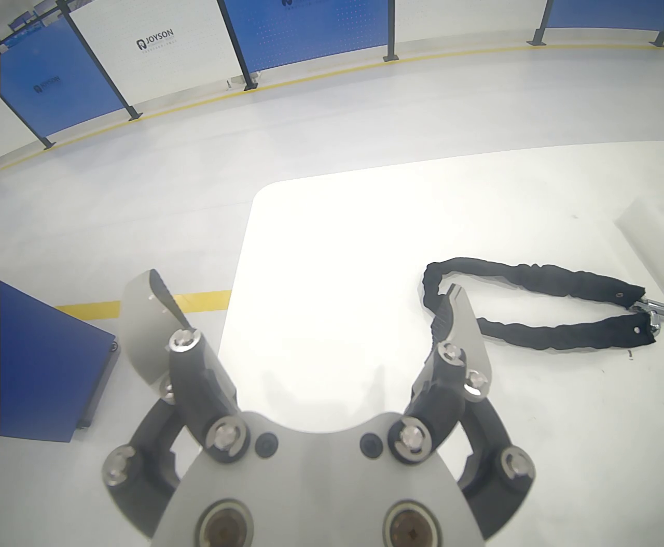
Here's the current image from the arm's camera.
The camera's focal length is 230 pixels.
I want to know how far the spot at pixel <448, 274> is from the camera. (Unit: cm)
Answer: It's 32.7 cm away.
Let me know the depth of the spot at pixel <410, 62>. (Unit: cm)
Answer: Depth: 201.7 cm.
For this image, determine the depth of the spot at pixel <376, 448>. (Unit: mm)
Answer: 64 mm or so.
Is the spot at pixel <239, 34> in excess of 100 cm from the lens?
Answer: yes
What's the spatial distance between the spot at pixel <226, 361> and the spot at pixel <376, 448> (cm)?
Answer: Straight line: 29.7 cm.
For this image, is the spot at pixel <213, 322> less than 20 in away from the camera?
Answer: no
